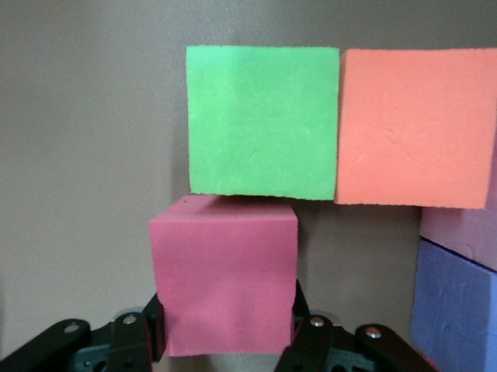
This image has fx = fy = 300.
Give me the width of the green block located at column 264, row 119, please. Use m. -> roughly 0.058m
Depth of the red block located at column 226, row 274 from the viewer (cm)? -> Close to 12.0cm.
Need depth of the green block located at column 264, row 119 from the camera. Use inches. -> Somewhere near 4.6in.
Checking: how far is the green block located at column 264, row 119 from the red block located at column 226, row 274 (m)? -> Just about 0.063m.
